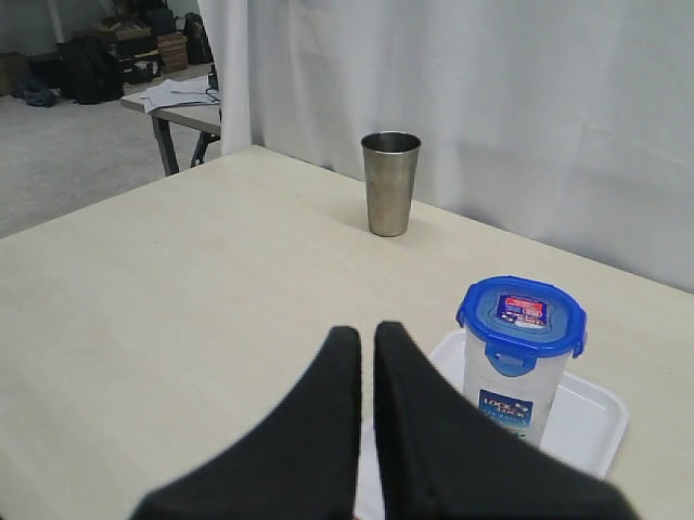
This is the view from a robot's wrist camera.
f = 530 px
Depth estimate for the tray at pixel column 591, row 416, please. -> 53.2 cm
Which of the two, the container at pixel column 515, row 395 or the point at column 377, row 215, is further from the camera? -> The point at column 377, row 215
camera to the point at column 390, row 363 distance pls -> 9.4 cm
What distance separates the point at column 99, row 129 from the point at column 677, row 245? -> 327.3 cm
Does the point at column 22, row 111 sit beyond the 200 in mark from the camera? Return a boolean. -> False
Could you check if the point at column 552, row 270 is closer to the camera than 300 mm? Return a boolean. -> False
